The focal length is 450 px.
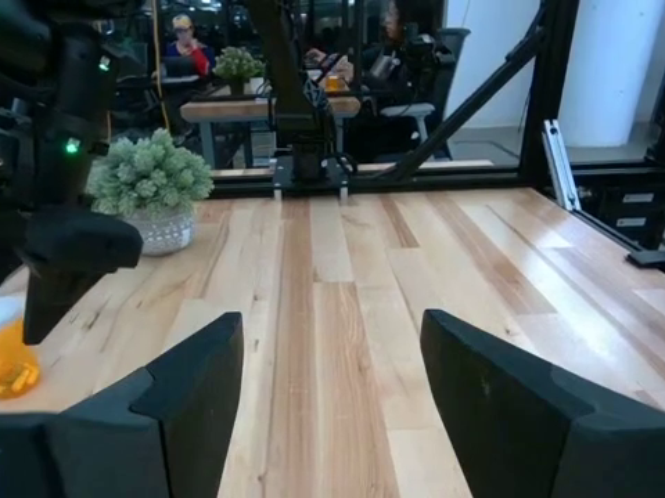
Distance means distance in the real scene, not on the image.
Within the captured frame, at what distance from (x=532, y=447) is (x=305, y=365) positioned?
0.991 feet

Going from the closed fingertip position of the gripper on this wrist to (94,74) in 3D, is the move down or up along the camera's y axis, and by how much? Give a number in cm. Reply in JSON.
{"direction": "up", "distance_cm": 13.6}

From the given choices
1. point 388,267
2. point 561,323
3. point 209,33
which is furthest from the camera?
point 209,33

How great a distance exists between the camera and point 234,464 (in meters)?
0.272

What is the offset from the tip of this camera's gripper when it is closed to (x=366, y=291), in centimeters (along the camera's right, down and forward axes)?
(3.3, 2.3, 35.6)

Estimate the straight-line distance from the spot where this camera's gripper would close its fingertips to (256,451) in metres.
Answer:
0.209

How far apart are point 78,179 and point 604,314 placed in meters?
0.454

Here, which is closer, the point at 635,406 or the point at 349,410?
the point at 635,406

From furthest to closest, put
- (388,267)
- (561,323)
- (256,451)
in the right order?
(388,267)
(561,323)
(256,451)

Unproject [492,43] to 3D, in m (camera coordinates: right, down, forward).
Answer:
(1.242, -1.608, 3.615)

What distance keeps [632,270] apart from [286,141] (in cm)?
48.9

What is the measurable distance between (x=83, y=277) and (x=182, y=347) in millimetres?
253

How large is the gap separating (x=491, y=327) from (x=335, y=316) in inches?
5.41

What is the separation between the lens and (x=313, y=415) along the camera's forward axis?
309 mm

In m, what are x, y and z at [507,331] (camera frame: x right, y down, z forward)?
(0.151, 0.072, 0.402)

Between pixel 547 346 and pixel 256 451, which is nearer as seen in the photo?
pixel 256 451

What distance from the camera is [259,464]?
0.893ft

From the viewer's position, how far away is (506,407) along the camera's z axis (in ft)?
0.243

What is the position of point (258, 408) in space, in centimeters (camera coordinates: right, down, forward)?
(-5.3, 11.4, 31.5)

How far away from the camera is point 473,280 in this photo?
48.6cm

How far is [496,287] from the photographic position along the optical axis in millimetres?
474

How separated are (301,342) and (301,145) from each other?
421mm

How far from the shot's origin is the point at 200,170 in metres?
0.530

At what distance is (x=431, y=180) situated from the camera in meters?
0.761

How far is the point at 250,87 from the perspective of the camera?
7.403 feet

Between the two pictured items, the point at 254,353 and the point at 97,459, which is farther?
the point at 254,353

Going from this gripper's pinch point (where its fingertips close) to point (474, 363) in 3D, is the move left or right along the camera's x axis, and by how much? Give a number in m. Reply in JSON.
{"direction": "right", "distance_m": 0.025}
